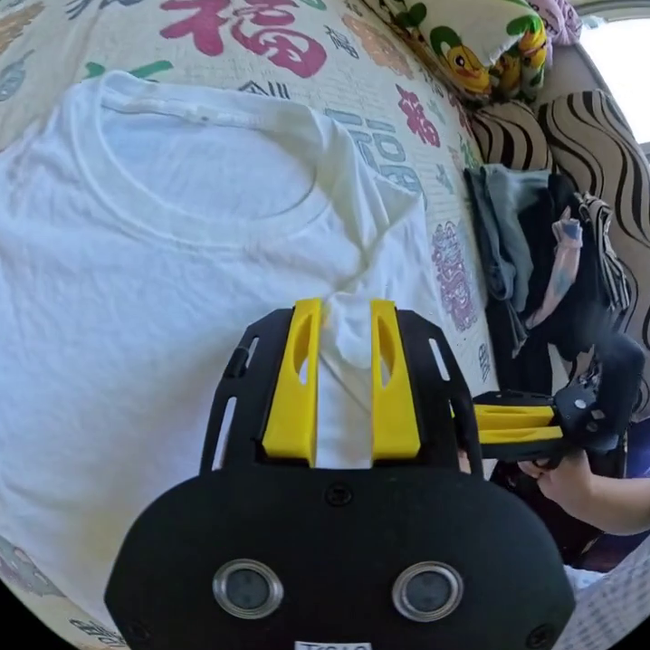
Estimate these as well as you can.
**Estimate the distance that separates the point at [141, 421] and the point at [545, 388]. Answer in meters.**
0.703 m

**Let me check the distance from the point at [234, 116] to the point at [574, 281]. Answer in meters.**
0.547 m

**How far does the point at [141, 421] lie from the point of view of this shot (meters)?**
0.110 m

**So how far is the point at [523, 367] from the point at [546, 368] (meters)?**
0.111 m

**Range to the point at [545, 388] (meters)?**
0.448 m

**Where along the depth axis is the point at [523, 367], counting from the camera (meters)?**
0.419 m

